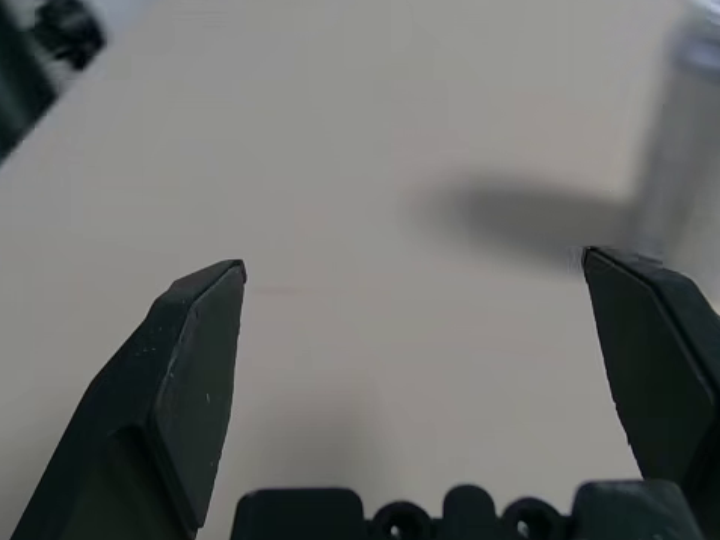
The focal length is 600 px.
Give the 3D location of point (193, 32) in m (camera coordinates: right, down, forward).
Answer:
(-0.136, -0.196, 0.487)

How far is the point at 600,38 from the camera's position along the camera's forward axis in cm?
41.2

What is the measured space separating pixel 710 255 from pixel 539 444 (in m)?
0.10

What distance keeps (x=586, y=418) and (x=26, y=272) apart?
0.28 m

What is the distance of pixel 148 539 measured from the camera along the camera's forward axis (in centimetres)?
8.7

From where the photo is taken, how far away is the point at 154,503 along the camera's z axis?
0.09m

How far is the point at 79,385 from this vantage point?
25.8cm

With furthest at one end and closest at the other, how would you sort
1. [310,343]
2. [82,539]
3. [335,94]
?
[335,94] → [310,343] → [82,539]

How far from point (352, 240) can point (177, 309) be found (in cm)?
20.4

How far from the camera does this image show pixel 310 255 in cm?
29.7

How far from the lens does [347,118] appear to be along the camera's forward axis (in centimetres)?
37.6

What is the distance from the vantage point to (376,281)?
0.923 feet

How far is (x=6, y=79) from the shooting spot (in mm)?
1359

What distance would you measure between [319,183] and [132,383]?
0.26 meters

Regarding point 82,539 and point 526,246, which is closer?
point 82,539

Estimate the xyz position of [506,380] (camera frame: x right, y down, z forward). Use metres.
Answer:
(0.059, 0.044, 0.239)

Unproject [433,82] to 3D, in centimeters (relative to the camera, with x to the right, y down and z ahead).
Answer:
(5.0, -12.6, 39.4)

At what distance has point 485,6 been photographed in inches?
18.20

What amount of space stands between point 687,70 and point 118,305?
0.26 m

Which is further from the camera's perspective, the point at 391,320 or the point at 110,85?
the point at 110,85

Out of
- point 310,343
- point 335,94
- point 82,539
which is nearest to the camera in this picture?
point 82,539

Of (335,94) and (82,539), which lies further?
(335,94)

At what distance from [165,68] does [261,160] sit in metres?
0.15
